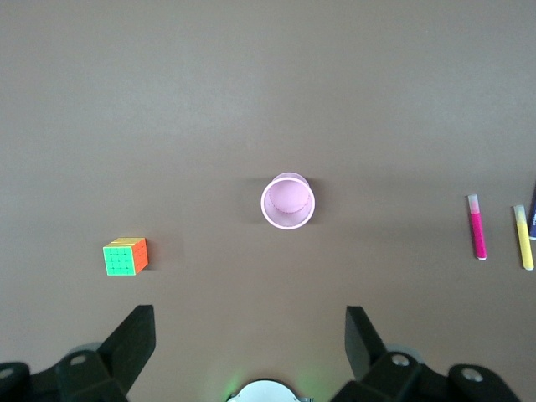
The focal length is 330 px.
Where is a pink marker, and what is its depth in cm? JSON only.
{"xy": [481, 253], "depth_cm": 62.4}
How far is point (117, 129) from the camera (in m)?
0.644
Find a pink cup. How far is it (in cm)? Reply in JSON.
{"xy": [287, 200], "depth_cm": 63.9}
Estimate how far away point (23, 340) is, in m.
0.769
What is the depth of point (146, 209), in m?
0.674
